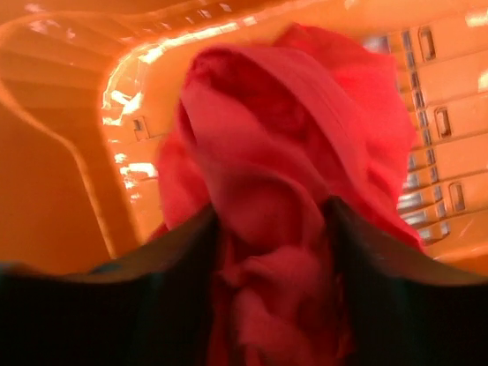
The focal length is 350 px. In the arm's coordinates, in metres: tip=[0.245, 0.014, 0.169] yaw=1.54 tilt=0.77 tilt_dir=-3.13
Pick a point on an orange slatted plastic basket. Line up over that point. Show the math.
Orange slatted plastic basket: pixel (71, 134)
Going straight down, the gripper lands at: (275, 205)
Offset right in the picture ≈ -0.150 m
Offset up in the picture ≈ 0.028 m
Picture right, in the arm's axes = (cos(yaw), sin(yaw)) = (cos(1.54), sin(1.54)) = (0.031, 1.000)
Picture up, in the arm's axes = (-sin(yaw), cos(yaw)) = (-1.000, 0.031)
Move = offset right × picture right + offset up × picture up = -0.150 × (0.031, 1.000) + 0.028 × (-1.000, 0.031) = (-0.033, -0.149) m
Goal = tip + move = (0.245, 0.014) + (-0.033, -0.149) = (0.212, -0.135) m
Distance to move = √((-0.033)² + (-0.149)²) = 0.153 m
Lined up before moving (within 0.02 m)? 0.153 ≥ 0.02, so no
